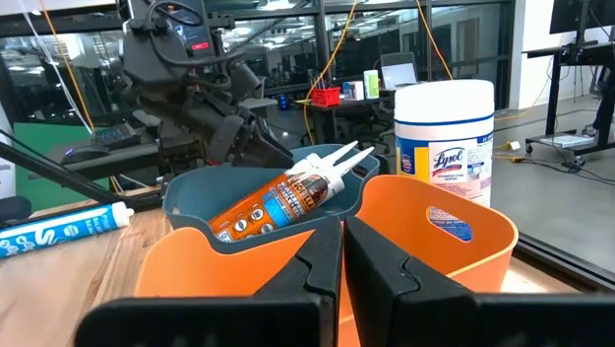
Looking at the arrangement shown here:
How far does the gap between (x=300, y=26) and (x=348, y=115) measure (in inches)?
57.11

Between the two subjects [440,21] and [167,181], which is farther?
[440,21]

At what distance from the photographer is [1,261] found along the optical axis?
0.583m

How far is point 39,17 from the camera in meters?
3.386

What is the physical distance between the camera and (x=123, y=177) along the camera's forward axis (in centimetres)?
129.0

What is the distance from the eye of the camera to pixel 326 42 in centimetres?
404.8

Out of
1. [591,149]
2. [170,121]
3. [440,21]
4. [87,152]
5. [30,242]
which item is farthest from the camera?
[440,21]

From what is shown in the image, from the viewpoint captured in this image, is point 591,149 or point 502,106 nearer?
point 591,149

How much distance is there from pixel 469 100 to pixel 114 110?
427.4cm

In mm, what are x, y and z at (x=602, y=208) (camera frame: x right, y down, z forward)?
(2144, 254, 2261)

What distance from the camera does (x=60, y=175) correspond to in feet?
2.136

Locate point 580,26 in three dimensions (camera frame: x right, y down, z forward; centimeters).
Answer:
(236.7, -127.7, 271.1)

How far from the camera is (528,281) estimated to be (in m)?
0.346

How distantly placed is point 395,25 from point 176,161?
448.3cm

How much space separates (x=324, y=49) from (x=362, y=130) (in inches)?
50.08

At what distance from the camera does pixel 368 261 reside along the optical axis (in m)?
0.073

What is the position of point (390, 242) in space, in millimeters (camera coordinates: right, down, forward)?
(21, 18, 82)

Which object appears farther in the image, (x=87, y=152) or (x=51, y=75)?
(x=51, y=75)

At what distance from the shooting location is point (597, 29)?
2.731 meters

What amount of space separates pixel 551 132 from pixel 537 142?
0.286m

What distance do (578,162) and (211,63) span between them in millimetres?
3769

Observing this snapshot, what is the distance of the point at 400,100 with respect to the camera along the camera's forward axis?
1.266 feet

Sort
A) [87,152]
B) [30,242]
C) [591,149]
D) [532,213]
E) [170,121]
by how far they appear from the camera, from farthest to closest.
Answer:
1. [591,149]
2. [532,213]
3. [87,152]
4. [30,242]
5. [170,121]
